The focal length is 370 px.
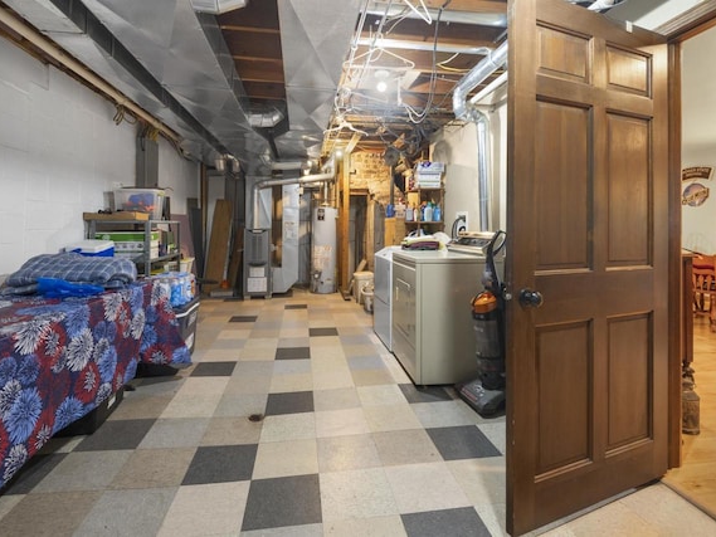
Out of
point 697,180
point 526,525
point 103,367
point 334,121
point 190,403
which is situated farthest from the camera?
point 697,180

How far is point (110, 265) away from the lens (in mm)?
2232

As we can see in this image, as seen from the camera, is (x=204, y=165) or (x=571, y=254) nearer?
(x=571, y=254)

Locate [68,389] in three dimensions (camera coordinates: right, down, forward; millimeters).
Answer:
(-1347, 561, 1709)

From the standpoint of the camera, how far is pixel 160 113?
3368 millimetres

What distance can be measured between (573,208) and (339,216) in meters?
5.56

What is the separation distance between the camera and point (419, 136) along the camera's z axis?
514 cm

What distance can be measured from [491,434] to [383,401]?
2.31ft

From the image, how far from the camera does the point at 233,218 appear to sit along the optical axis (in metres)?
6.97

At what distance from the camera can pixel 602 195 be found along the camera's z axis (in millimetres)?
1514

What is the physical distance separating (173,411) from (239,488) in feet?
3.07

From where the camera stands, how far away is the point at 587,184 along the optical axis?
1.50 metres

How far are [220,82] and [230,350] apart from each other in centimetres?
231

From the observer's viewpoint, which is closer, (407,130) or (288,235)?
(407,130)

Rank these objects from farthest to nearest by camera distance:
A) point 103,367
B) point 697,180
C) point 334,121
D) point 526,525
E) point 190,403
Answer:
point 697,180, point 334,121, point 190,403, point 103,367, point 526,525

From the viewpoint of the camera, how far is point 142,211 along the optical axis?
3.32 meters

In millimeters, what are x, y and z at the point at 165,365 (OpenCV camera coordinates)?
(-1492, 749, 2850)

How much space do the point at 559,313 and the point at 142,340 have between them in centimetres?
252

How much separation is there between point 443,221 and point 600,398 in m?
3.39

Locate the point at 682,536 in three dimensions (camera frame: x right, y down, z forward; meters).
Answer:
(1.22, 1.01, 1.40)

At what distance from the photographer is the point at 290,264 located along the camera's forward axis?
21.5 feet

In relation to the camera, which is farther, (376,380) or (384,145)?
(384,145)

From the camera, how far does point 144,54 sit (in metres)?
2.27
